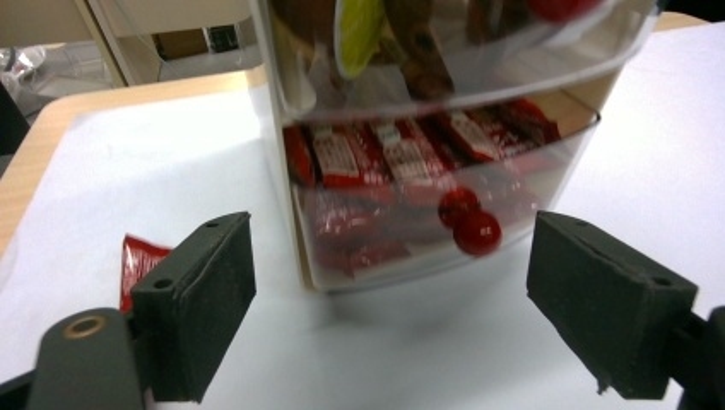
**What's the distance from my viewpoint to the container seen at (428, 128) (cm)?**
15.3 cm

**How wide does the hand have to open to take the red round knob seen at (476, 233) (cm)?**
1.6 cm

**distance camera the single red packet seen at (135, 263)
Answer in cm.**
17.3 cm

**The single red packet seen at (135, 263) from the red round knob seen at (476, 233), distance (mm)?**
153 mm

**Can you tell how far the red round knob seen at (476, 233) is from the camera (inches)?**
5.1 in

